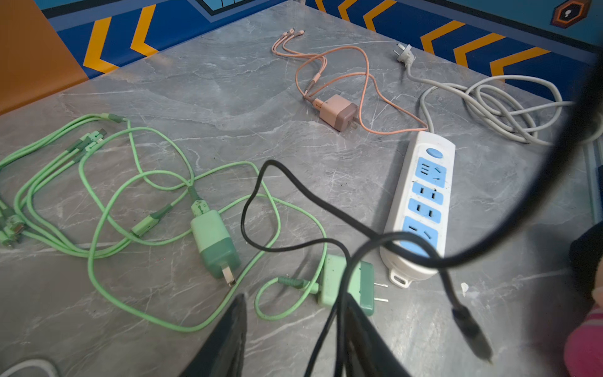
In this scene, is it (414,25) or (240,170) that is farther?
(414,25)

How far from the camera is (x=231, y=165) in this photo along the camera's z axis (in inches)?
10.68

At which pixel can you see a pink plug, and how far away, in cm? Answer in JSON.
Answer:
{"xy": [335, 113], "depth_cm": 30.9}

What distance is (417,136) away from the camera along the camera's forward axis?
29.1 centimetres

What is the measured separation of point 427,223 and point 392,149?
5.14 inches

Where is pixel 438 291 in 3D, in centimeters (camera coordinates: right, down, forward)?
(14.3, 10.0, 21.1)

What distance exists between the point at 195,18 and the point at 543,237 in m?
0.697

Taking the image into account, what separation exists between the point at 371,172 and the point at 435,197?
79 mm

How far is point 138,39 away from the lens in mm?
408

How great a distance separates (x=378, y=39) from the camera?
1.690 feet

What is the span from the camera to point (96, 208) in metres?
0.230

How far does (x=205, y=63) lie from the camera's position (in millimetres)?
399

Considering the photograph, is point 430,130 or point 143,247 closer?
point 143,247

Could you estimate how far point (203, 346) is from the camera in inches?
2.64

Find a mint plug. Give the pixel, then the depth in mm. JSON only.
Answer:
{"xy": [331, 277], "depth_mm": 186}

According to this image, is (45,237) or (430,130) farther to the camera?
(430,130)

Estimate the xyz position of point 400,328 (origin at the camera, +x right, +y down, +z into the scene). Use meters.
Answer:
(0.096, 0.122, 0.192)

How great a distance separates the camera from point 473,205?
0.271 meters

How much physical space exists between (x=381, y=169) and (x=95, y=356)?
336mm

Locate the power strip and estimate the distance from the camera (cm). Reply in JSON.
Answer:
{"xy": [421, 209], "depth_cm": 22.7}
